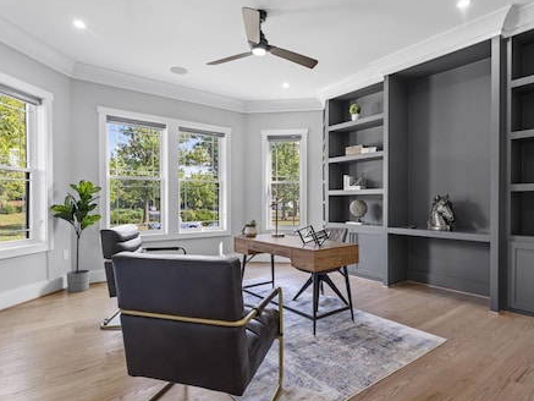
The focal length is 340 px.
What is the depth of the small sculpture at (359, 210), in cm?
494.9
